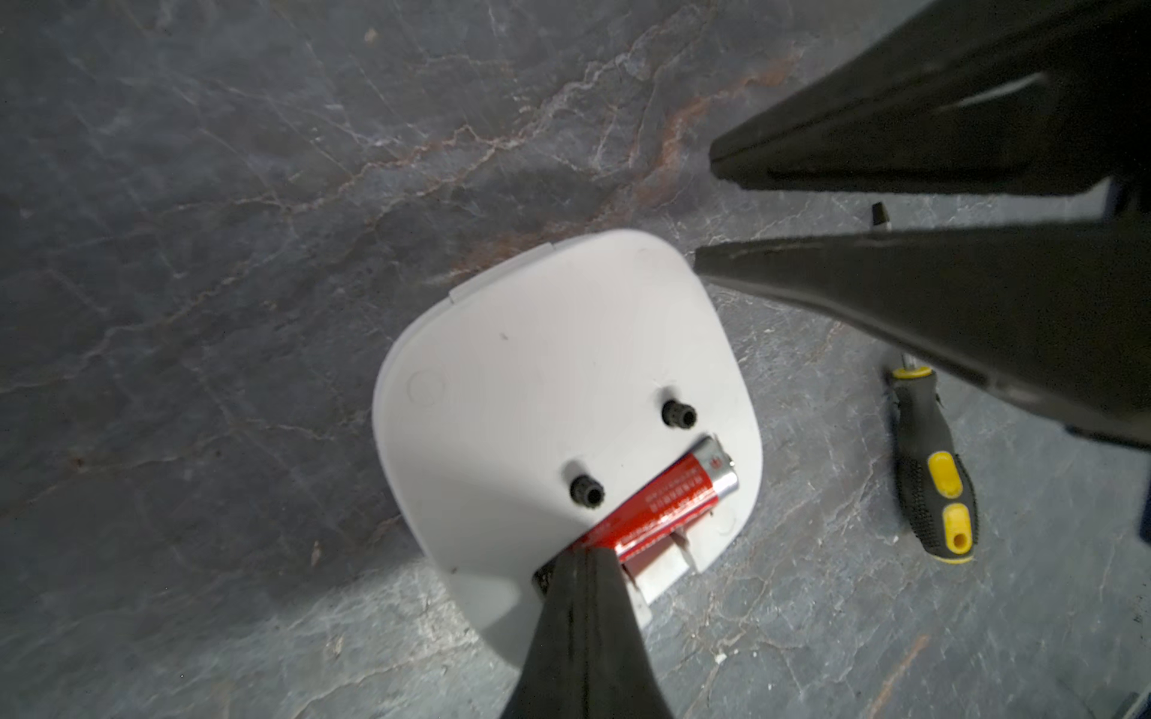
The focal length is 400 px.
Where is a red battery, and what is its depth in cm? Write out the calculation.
Location: (697, 480)
Edge pixels: (613, 549), (728, 456)
Size in the image = √((728 − 613)² + (549 − 456)²) = 148 px
Physical size ≈ 3.6 cm
Depth = focal length × physical size ÷ size in the image = 400 × 3.6 ÷ 148 = 9.7 cm
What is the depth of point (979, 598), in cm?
22.4
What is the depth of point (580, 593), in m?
0.08
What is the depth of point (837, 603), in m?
0.18
